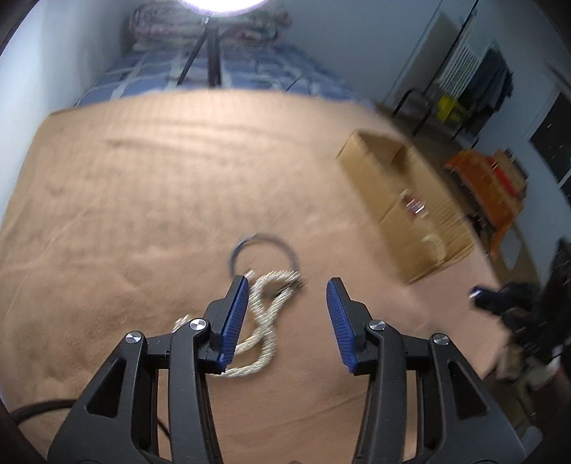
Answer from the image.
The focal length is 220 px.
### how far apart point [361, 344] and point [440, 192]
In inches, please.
Taking depth into account, point [361, 344] and point [440, 192] are 15.9in apart.

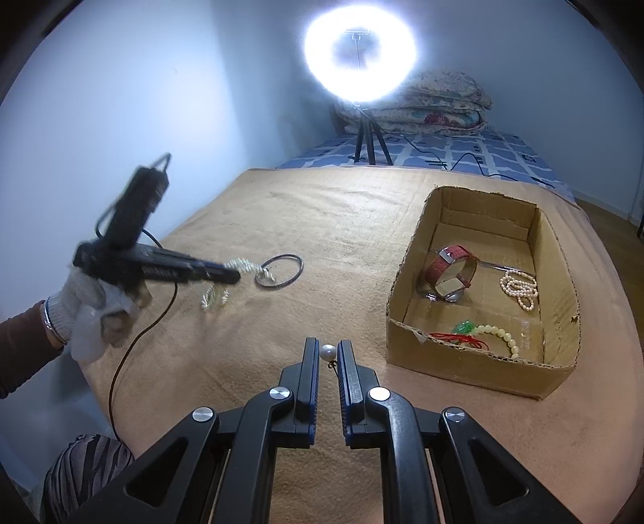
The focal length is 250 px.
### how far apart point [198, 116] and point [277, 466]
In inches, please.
Taking depth into account, point [198, 116] and point [277, 466] are 31.1in apart.

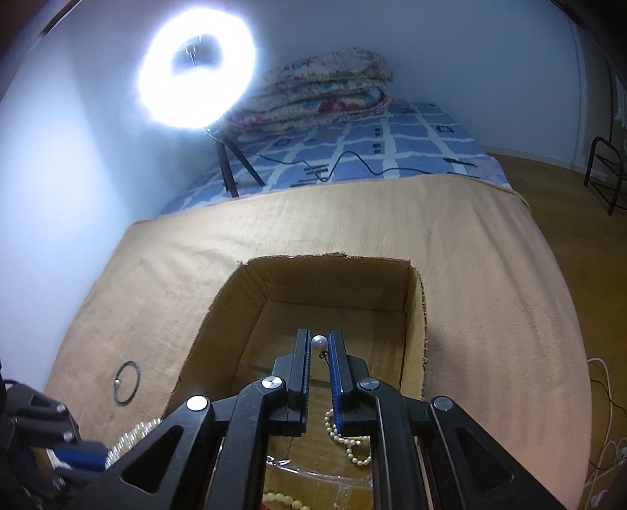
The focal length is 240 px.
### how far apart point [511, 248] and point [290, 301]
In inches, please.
Taking depth into account, point [511, 248] and point [290, 301] are 11.2in apart.

